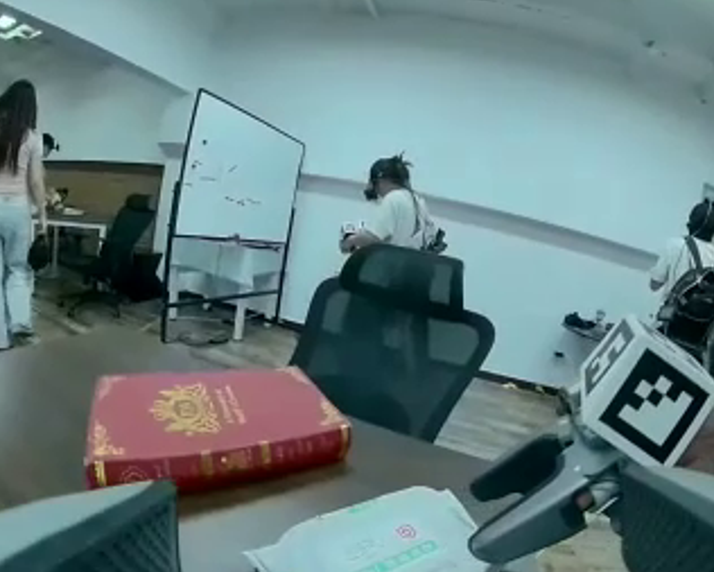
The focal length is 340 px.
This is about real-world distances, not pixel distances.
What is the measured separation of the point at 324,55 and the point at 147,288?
2.845 metres

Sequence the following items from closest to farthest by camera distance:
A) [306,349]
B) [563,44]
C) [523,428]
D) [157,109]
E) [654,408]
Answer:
[654,408] → [306,349] → [523,428] → [563,44] → [157,109]

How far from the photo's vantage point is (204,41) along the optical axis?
3.167 meters

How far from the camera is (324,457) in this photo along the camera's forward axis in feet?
1.220

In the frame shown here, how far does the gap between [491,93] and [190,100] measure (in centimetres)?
294.4

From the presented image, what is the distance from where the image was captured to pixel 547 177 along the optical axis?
2525 mm

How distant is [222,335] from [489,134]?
284.8 centimetres

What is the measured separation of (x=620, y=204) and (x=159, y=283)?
172.44 inches

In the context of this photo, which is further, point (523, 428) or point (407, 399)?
point (523, 428)

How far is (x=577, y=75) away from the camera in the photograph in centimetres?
234.5

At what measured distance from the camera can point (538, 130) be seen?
250.6cm

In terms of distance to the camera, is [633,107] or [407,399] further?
[633,107]

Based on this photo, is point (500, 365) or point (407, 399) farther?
point (500, 365)

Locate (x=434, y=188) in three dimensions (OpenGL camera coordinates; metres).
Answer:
(0.650, 0.838, -2.822)

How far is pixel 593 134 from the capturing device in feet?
7.755

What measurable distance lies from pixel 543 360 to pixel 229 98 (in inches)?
159.09

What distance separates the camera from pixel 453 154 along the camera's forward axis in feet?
9.014

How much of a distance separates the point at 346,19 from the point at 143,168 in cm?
281.2

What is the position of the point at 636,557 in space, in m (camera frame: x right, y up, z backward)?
(0.090, -0.089, -0.069)

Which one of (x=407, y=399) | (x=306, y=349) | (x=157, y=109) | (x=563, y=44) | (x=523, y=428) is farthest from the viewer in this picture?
(x=157, y=109)

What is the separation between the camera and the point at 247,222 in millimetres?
2683

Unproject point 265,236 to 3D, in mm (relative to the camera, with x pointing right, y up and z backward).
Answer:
(-786, 430, -2929)

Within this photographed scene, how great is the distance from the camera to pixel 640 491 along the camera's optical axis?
7.7cm
